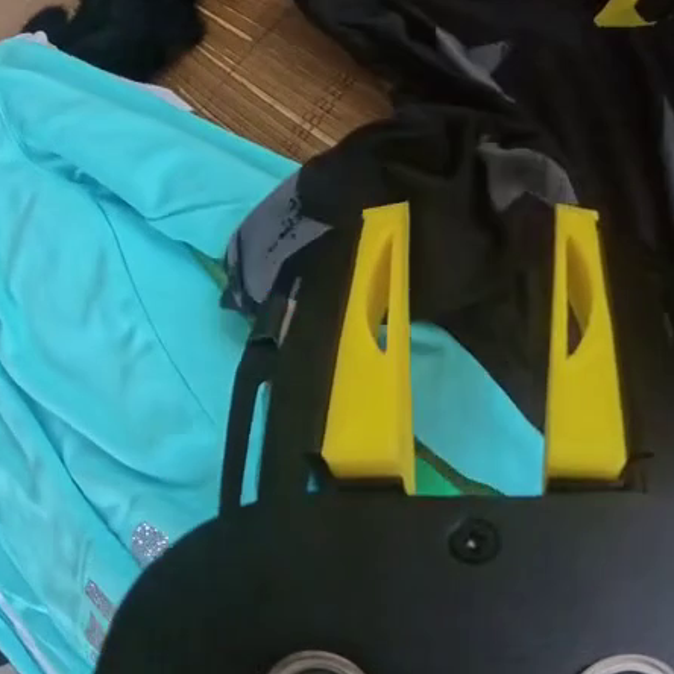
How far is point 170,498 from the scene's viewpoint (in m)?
0.233

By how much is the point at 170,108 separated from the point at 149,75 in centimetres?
9.9

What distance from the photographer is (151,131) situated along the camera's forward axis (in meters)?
0.252

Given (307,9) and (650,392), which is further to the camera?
(307,9)

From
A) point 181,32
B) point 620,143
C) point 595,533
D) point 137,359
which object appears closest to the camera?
point 595,533

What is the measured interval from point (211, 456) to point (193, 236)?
119 millimetres

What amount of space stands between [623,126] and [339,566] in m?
0.253

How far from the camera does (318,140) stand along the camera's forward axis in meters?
0.281

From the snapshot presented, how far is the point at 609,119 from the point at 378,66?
0.528ft

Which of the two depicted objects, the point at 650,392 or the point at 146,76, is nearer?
the point at 650,392

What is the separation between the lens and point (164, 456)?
0.772ft

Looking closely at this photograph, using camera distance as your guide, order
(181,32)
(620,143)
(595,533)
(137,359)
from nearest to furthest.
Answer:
1. (595,533)
2. (620,143)
3. (137,359)
4. (181,32)

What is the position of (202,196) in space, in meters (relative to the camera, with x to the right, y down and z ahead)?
(-0.080, -0.074, 0.239)

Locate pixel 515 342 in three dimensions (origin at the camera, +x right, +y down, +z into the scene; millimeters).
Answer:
(79, 5, 184)

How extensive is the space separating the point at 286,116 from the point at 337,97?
42 mm

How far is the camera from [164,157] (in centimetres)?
24.6

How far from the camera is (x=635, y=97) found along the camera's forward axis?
18.0 centimetres

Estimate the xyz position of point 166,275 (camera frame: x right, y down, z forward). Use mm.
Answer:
(-103, -30, 255)

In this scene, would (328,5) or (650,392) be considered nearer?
(650,392)

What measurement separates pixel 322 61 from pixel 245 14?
0.110 metres

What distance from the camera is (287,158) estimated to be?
0.277 metres

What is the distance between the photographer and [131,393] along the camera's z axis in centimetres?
24.9

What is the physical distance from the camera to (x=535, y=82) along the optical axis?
0.200 meters
